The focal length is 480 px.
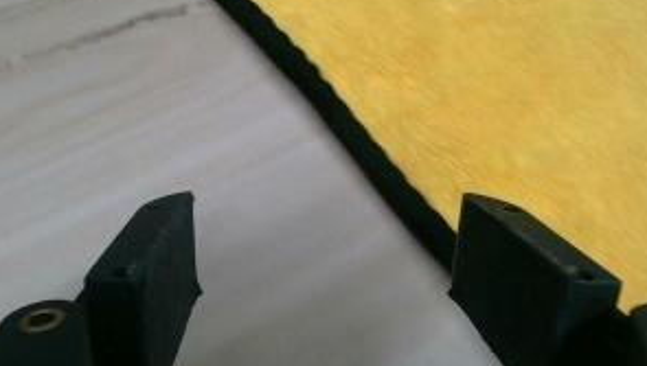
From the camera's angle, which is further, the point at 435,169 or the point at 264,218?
the point at 435,169

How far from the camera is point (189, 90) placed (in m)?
0.16

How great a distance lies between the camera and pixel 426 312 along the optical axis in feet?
0.43

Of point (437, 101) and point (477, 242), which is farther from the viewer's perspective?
point (437, 101)

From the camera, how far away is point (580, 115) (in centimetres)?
18.3

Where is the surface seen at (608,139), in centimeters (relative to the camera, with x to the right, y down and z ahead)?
(10.2, -1.6, 17.9)

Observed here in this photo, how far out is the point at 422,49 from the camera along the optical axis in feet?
0.61

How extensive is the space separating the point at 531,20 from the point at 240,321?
0.17 metres

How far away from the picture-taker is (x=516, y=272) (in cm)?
8.2

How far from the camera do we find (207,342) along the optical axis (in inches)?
4.58

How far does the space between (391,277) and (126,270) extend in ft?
0.28

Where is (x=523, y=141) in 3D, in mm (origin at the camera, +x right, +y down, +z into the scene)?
(69, -14, 171)

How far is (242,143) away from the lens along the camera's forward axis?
15.0 cm

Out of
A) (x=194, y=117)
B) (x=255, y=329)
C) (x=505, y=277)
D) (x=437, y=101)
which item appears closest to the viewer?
(x=505, y=277)

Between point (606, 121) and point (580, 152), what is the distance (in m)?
0.02

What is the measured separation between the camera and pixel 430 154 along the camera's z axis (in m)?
0.16

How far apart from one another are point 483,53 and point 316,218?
0.10 m

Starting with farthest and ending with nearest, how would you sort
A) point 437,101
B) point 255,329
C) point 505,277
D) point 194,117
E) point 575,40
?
1. point 575,40
2. point 437,101
3. point 194,117
4. point 255,329
5. point 505,277

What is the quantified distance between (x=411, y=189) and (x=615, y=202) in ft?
0.23

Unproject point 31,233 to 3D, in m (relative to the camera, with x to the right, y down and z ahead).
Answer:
(-0.080, 0.014, 0.123)

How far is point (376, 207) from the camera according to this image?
14.6cm

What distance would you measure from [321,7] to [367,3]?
20 mm

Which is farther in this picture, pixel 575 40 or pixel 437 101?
pixel 575 40
